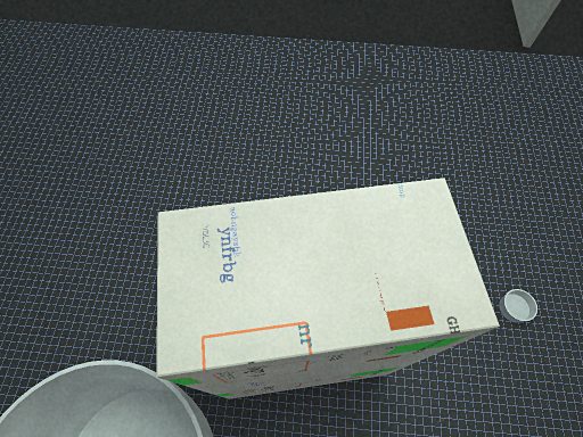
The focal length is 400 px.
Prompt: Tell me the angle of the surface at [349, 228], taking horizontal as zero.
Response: 0°.

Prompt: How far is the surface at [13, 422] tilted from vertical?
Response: 3°.

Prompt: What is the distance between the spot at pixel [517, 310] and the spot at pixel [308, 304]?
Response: 359 mm.

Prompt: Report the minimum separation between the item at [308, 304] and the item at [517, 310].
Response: 144 mm.

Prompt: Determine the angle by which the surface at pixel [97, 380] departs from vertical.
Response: 6°.

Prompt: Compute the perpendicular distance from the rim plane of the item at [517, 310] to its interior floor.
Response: 12 mm.

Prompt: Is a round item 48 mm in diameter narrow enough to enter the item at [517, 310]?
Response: Nope.

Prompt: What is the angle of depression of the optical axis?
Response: 63°.

